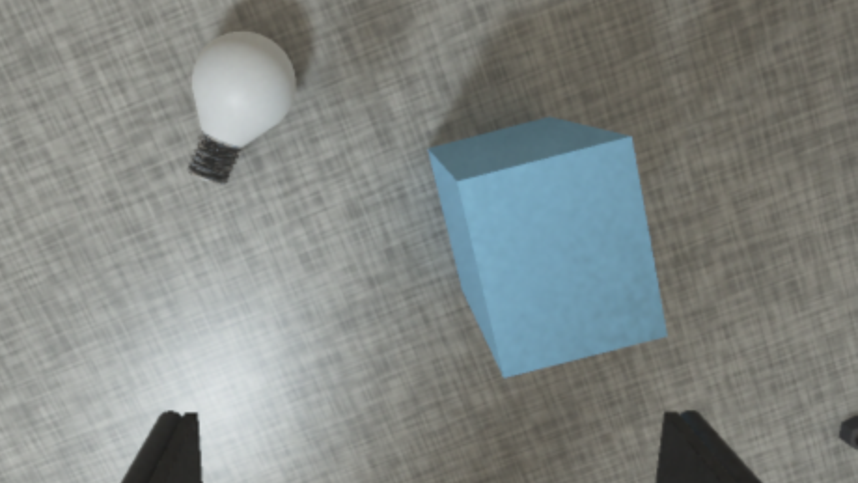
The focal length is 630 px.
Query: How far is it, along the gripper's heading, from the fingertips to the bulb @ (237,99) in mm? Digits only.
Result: 68
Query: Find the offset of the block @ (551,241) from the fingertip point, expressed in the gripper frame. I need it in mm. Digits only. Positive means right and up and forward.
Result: +29, +25, +38
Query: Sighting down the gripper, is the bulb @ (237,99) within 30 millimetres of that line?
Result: No
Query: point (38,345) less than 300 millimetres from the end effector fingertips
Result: Yes
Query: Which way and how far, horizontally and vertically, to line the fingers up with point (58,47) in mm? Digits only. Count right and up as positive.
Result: -97, +65
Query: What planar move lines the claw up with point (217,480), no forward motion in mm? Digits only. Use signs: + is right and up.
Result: -60, -72
